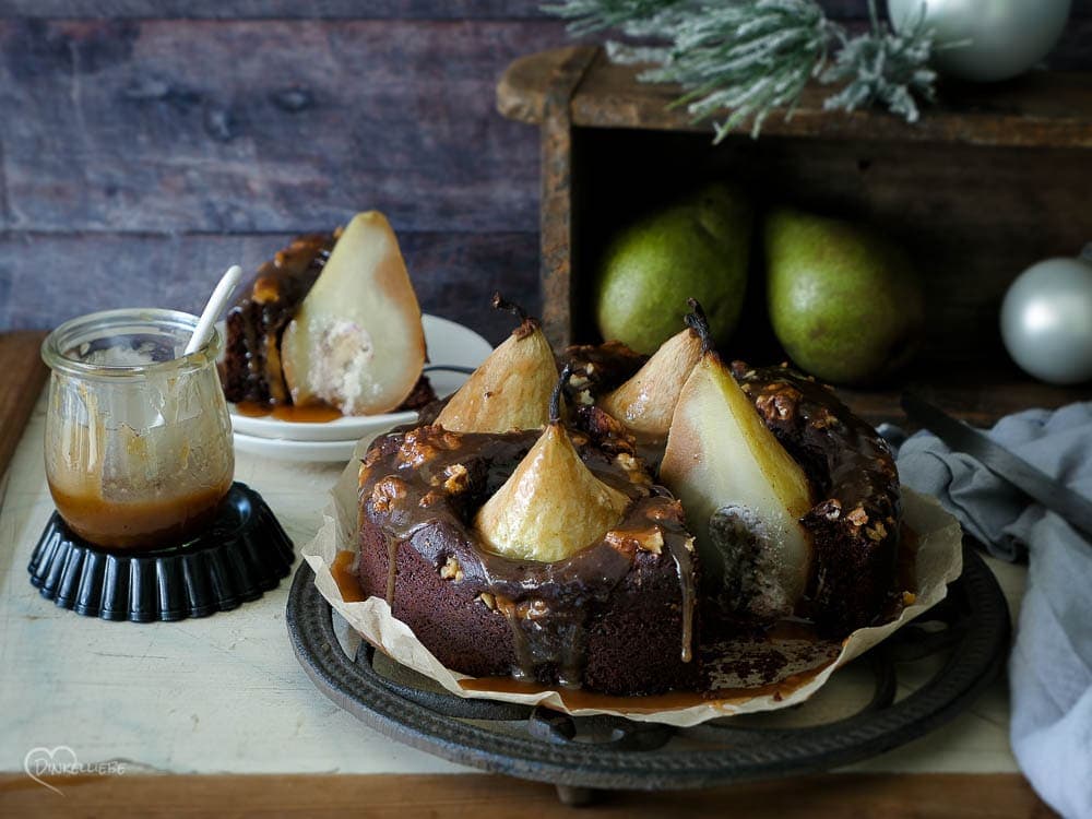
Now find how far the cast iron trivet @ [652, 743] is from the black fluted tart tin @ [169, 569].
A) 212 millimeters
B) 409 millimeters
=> A)
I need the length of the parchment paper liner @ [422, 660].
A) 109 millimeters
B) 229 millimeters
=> B)
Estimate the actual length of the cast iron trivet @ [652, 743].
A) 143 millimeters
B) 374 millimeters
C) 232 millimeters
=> C)
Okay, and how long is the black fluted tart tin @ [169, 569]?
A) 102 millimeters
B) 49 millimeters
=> A)
